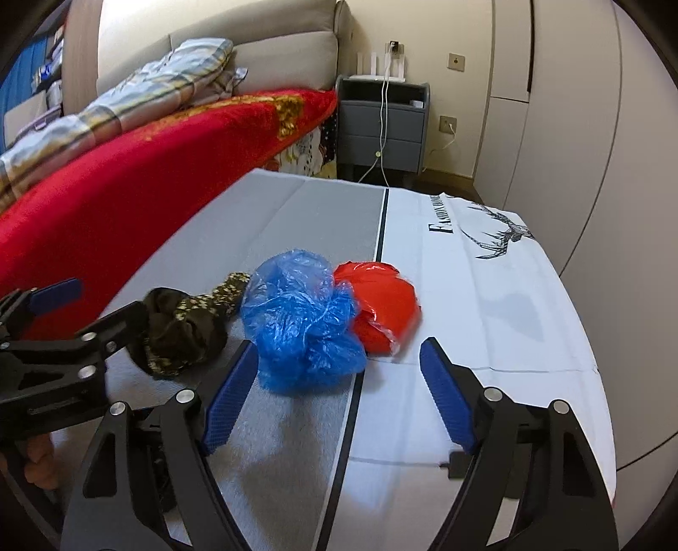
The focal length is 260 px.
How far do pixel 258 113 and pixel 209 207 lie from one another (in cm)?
27.6

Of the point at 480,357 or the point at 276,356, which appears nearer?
the point at 276,356

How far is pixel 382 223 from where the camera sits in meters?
0.285

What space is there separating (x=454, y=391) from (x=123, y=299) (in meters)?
0.272

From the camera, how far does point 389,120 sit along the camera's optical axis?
795mm

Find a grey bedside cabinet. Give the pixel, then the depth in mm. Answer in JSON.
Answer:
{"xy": [384, 127], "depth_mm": 812}

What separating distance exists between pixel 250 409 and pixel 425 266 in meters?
0.185

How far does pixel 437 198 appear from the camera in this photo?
1.151 ft

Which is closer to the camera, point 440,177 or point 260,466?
point 260,466

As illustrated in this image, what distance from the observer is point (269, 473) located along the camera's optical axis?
4.12 inches

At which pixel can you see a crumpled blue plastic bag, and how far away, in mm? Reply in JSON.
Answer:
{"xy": [303, 326], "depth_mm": 127}

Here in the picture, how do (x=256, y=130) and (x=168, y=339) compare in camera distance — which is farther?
(x=256, y=130)

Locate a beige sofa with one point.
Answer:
(263, 55)

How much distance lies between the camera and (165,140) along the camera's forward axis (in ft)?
0.836

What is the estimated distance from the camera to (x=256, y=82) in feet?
2.497

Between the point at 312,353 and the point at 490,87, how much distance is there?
135.2cm

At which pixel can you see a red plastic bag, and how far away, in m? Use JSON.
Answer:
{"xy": [384, 307], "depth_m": 0.160}

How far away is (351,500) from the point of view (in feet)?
0.311

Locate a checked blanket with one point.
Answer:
[140,93]

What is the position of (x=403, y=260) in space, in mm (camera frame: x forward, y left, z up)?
(237, -60, 17)

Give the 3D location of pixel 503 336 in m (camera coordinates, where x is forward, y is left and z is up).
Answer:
(0.170, -0.128, -0.045)

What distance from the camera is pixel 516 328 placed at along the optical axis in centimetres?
17.5

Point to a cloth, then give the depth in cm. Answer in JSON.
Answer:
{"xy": [487, 305], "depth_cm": 19.4}
